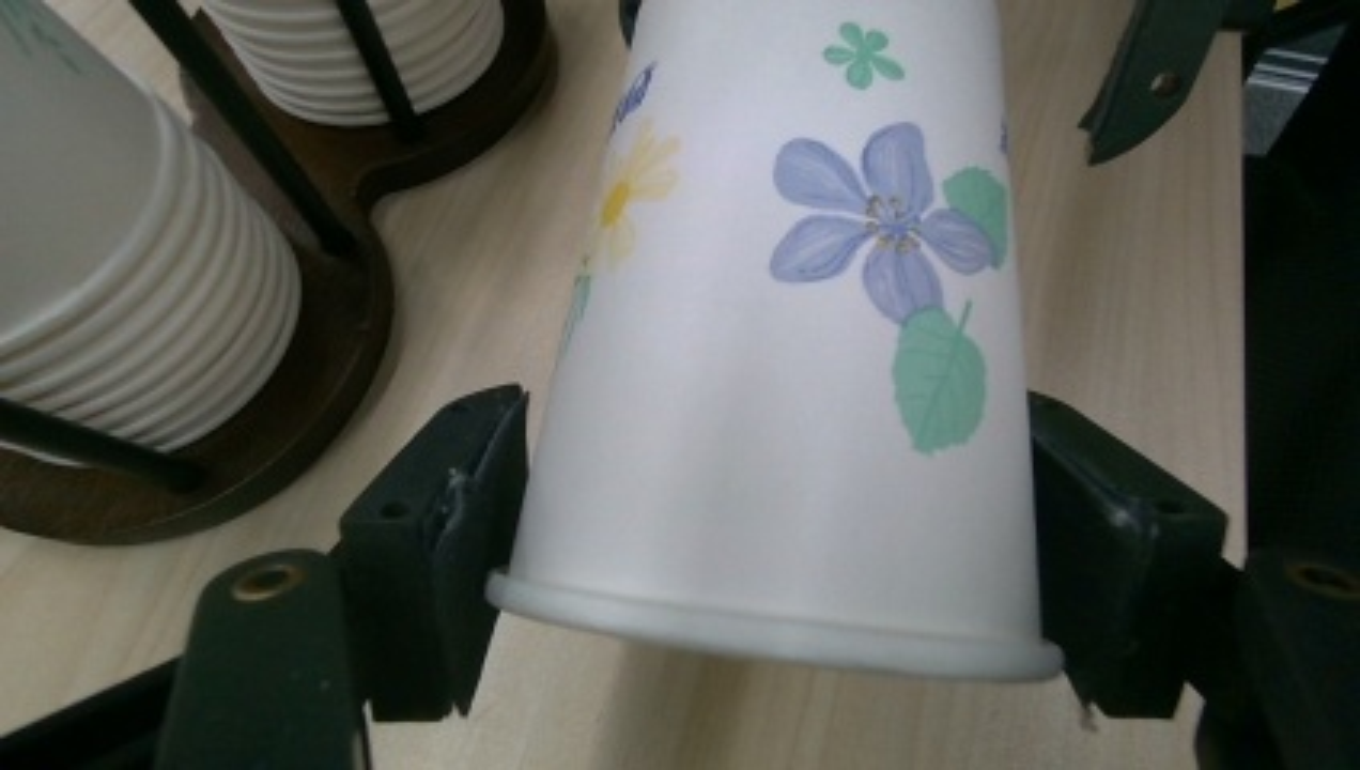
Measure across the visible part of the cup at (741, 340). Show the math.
Actual size ≈ 4.6 cm
Endpoints: (562, 340), (1021, 340)
Size in pixels = 1021 − 562 = 459 px
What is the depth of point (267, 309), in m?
0.154
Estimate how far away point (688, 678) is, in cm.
14.4
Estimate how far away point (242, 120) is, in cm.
13.7
